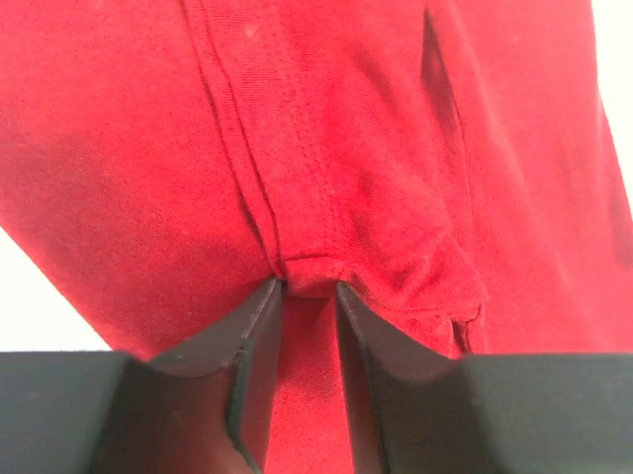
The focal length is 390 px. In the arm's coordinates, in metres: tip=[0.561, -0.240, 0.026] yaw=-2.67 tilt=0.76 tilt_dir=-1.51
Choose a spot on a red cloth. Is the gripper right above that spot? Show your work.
Red cloth: at (409, 150)
Spot straight below the gripper: (305, 287)
Gap right in the image ≈ 0.038 m
Gap up in the image ≈ 0.052 m
Image right, in the arm's axes = (cos(yaw), sin(yaw)) = (cos(-2.67), sin(-2.67)) = (-0.891, -0.454)
Image up, in the arm's axes = (-sin(yaw), cos(yaw)) = (0.454, -0.891)
Move = gap right × image right + gap up × image up = 0.038 × (-0.891, -0.454) + 0.052 × (0.454, -0.891) = (-0.010, -0.064) m
New position = tip + move = (0.561, -0.240) + (-0.010, -0.064) = (0.551, -0.304) m
Length of the move = √((-0.010)² + (-0.064)²) = 0.065 m
Lined up (within 0.02 m)? 0.065 ≥ 0.02, so no
